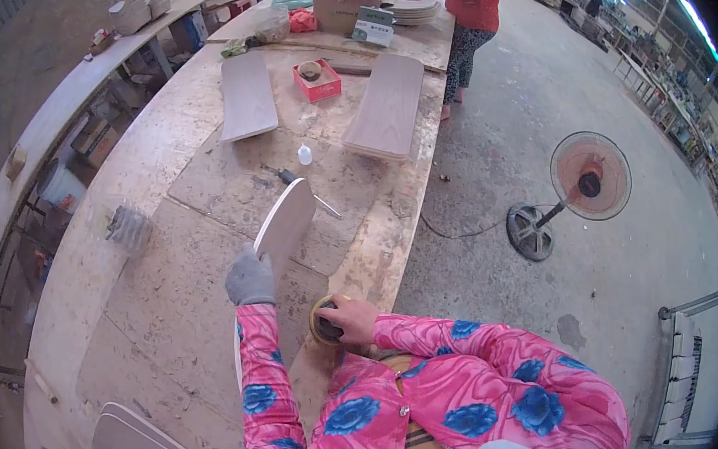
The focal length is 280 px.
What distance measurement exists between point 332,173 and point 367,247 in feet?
0.750

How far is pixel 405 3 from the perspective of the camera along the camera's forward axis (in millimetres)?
925

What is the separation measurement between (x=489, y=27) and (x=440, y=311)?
66.19 inches

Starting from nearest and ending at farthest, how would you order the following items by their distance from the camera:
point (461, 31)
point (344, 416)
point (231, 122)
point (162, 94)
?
1. point (344, 416)
2. point (231, 122)
3. point (162, 94)
4. point (461, 31)

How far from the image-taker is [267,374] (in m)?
0.356

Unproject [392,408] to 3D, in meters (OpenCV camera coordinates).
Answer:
(0.039, 0.188, 0.243)

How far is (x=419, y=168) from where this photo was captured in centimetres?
78.2

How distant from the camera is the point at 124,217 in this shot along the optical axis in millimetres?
546

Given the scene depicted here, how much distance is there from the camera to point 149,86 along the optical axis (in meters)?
2.052

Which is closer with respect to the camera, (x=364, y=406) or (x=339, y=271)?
(x=364, y=406)

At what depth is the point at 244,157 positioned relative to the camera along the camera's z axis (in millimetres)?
763

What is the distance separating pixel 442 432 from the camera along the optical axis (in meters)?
0.175

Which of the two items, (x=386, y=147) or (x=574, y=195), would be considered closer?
(x=386, y=147)

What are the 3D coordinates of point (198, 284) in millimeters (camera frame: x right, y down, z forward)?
(-395, 146, 604)

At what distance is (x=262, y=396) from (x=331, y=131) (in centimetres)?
72.2

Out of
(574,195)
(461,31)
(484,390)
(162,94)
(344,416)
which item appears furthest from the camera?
(461,31)

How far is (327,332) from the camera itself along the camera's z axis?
533mm

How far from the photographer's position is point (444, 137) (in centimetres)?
181.3

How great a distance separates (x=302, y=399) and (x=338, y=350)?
14.2 centimetres

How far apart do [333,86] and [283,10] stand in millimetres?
581

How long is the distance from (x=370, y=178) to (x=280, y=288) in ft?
1.218

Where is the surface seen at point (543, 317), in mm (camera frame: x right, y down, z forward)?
(1120, 532, 1348)

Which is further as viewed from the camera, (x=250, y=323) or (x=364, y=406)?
(x=250, y=323)
